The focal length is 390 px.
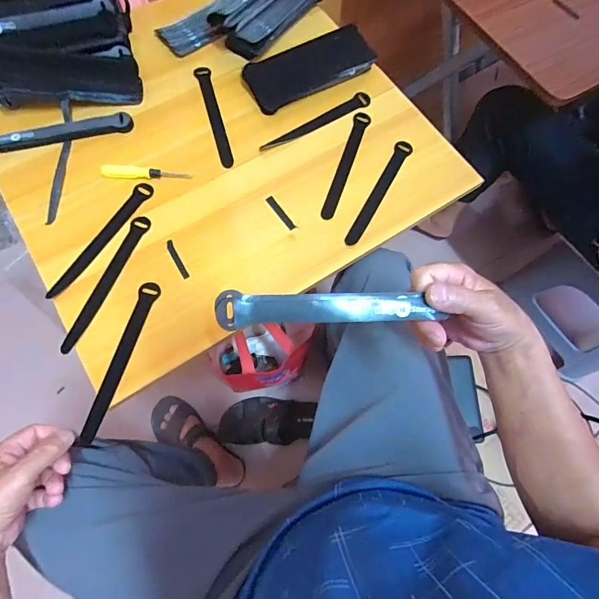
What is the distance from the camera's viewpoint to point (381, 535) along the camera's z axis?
339mm

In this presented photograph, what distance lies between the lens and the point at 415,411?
503mm

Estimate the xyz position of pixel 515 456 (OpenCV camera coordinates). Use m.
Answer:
(0.217, 0.158, 0.387)

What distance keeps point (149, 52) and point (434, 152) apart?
480 mm

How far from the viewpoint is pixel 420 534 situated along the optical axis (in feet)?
1.076

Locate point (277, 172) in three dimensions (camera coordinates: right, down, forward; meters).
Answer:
(-0.032, -0.185, 0.565)

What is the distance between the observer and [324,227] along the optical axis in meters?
0.536

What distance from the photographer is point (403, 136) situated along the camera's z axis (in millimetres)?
590

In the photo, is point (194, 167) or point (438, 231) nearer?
point (194, 167)

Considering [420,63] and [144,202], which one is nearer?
[144,202]

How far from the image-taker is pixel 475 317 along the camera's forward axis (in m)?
0.329

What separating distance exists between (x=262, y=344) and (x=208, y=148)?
1.653ft

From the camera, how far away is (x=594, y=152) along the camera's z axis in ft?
2.230

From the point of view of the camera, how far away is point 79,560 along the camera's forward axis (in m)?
0.436

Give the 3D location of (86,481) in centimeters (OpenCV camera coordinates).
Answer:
(-25.6, 21.9, 46.4)

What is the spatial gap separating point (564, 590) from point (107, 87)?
0.744 metres

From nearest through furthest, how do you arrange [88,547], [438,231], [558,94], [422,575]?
[422,575] → [88,547] → [558,94] → [438,231]

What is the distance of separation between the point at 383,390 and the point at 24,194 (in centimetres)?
55.9

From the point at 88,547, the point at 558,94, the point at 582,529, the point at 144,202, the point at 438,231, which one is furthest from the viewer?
the point at 438,231

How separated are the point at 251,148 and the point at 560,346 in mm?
856

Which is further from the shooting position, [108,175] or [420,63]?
[420,63]

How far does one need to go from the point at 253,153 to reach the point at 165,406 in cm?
62.7

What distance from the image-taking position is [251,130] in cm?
58.9
